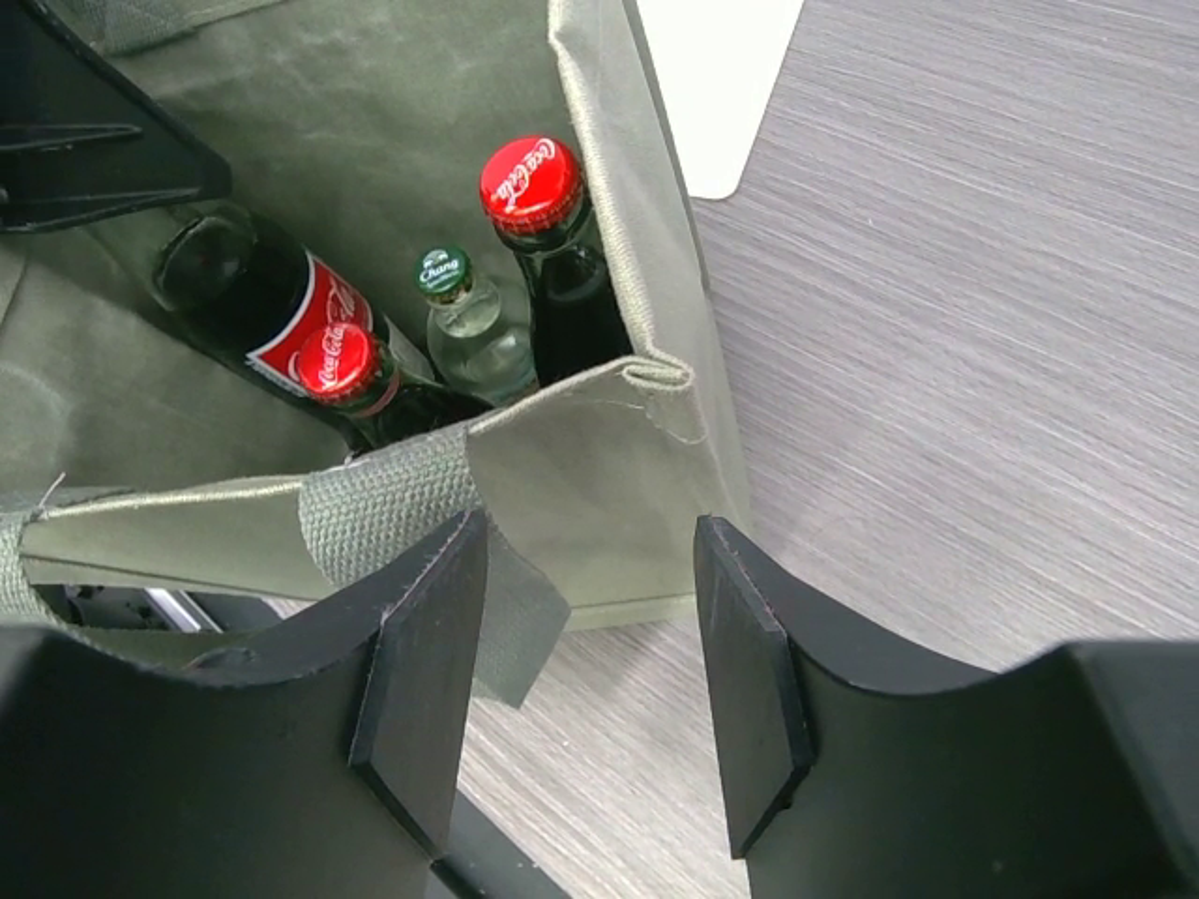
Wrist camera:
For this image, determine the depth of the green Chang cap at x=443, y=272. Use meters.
about 0.327 meters
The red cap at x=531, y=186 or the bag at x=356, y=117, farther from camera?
the bag
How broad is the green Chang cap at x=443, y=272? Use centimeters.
about 2.5 centimeters
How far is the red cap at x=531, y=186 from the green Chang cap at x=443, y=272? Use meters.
about 0.151 meters
